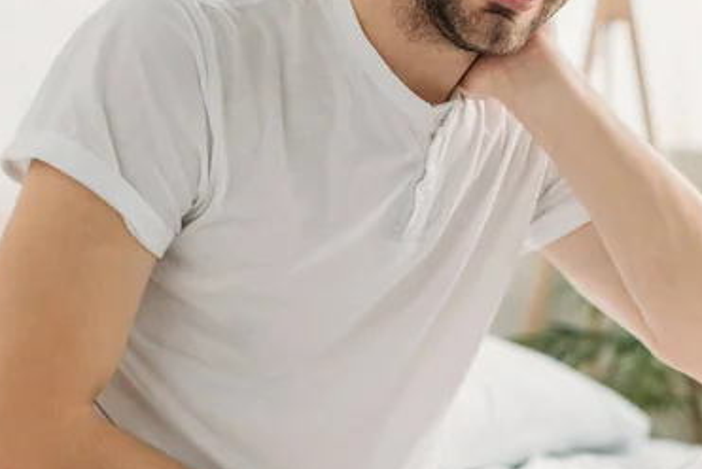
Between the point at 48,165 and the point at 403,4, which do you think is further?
the point at 403,4

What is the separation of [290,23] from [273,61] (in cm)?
7

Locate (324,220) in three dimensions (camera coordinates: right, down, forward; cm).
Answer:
(-2, -1, 123)

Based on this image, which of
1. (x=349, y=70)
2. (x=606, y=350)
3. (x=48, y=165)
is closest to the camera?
(x=48, y=165)

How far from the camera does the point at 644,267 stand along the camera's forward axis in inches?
53.1

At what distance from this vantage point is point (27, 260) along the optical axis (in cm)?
104

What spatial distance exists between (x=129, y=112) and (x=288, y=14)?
0.81 ft

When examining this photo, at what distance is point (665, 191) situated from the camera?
1.36m

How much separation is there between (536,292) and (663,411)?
54cm

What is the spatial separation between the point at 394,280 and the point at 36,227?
363 millimetres

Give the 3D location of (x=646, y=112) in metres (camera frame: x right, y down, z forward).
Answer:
(0.67, -0.28, 3.14)

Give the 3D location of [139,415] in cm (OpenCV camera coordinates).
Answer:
(-18, 15, 121)

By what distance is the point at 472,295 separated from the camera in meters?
1.38

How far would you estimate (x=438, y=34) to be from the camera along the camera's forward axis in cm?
130

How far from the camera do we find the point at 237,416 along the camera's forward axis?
1209mm

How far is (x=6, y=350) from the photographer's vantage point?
1023 mm

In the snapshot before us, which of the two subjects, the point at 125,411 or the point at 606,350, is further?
the point at 606,350

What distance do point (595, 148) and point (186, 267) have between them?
0.42 metres

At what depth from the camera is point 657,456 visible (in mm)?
2431

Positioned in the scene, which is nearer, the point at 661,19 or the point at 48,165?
the point at 48,165

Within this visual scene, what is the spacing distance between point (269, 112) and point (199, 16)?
10 cm

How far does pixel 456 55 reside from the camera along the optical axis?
4.37 feet

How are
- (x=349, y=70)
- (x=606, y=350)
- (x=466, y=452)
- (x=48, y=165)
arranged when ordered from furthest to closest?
1. (x=606, y=350)
2. (x=466, y=452)
3. (x=349, y=70)
4. (x=48, y=165)
